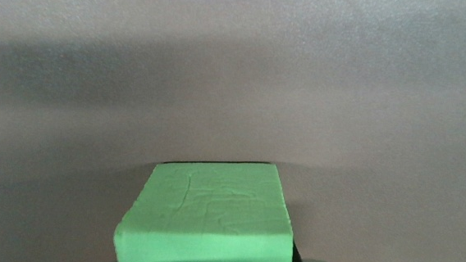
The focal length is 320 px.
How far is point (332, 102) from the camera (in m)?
0.151
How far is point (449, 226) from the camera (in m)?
0.170
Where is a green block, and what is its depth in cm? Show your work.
Pixel: (205, 237)
Endpoints: (114, 241), (292, 241)
Size in the image = 292 - 114 = 178 px
Physical size: about 5.8 cm
Depth = focal length * physical size / size in the image = 320 * 5.8 / 178 = 10.4 cm
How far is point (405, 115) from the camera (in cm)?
15.3
